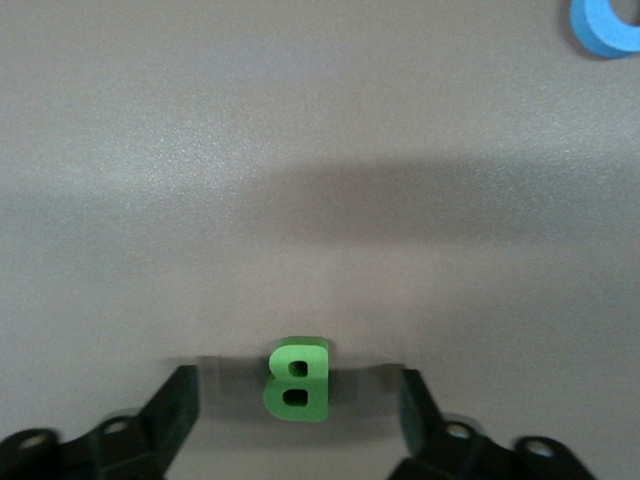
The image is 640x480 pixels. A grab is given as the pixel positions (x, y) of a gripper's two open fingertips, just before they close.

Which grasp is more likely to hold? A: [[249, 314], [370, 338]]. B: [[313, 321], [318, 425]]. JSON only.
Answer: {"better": "B", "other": "slips"}

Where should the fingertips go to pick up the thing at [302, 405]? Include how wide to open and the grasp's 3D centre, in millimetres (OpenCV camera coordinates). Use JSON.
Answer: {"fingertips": [[236, 373], [354, 376]], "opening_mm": 46, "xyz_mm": [-11, 51, 151]}

